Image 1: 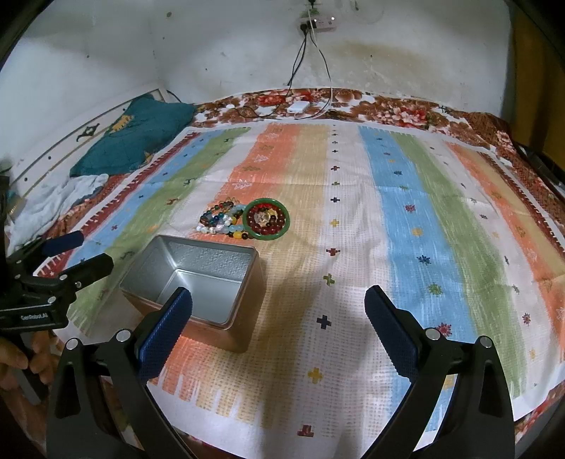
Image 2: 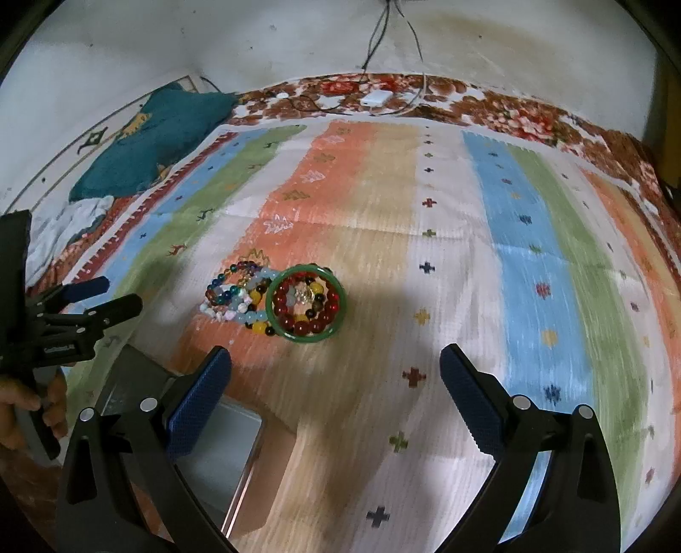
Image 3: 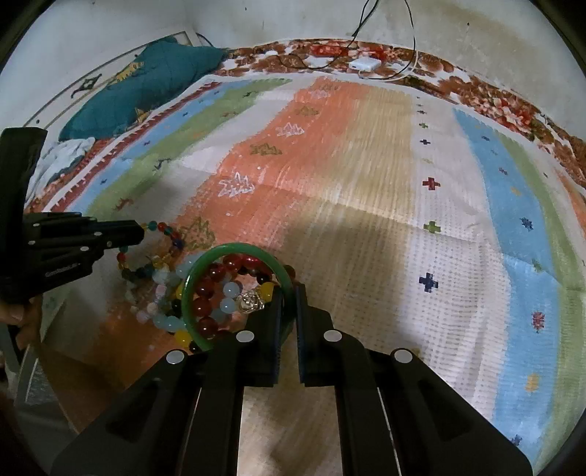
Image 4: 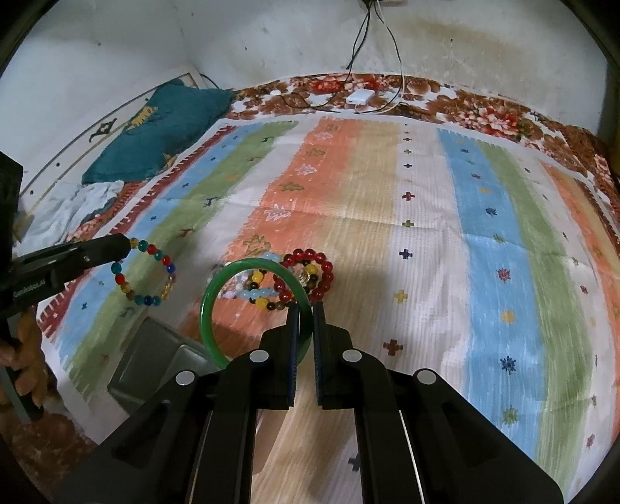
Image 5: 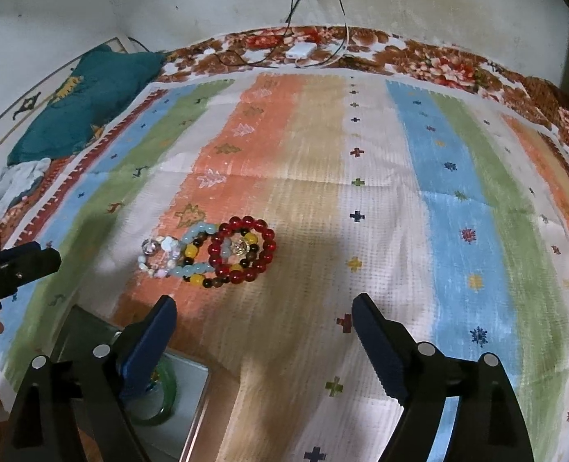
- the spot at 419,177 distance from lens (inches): 11.5
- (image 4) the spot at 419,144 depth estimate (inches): 17.8
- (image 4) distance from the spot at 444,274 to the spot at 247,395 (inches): 9.9
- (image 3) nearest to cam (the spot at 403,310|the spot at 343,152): spot at 403,310
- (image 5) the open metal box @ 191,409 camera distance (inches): 4.1
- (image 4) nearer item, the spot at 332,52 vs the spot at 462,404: spot at 462,404
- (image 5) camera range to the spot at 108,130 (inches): 20.1
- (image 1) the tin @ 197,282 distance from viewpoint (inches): 10.4
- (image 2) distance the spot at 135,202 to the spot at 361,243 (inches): 22.0
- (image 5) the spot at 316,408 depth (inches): 5.8
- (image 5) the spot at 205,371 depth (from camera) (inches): 4.7
